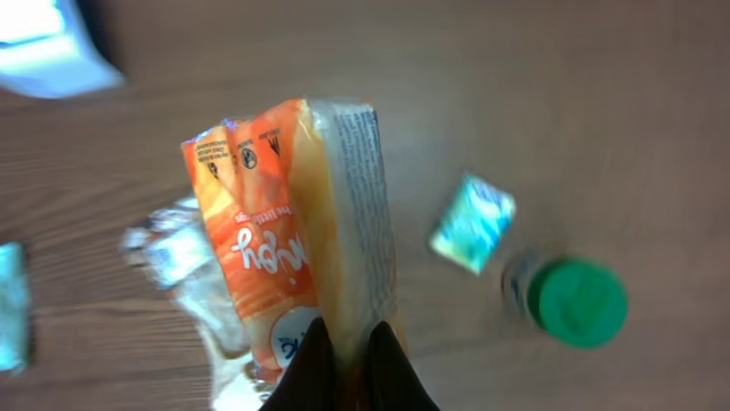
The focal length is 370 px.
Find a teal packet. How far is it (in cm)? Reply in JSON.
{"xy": [477, 217], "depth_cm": 32.9}
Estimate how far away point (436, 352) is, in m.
0.358
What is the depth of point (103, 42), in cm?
36.9
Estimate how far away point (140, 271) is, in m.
0.370
